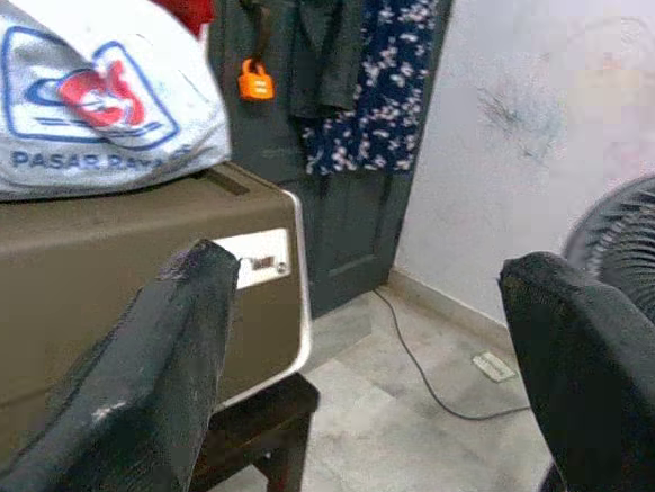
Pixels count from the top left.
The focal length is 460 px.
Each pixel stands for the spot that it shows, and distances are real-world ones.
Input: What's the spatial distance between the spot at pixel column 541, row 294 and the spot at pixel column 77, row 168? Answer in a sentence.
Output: It's about 0.434 m.
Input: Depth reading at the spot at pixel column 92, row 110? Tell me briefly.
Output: About 0.406 m.
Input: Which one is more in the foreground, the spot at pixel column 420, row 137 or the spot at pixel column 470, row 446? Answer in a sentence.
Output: That's the spot at pixel column 470, row 446.
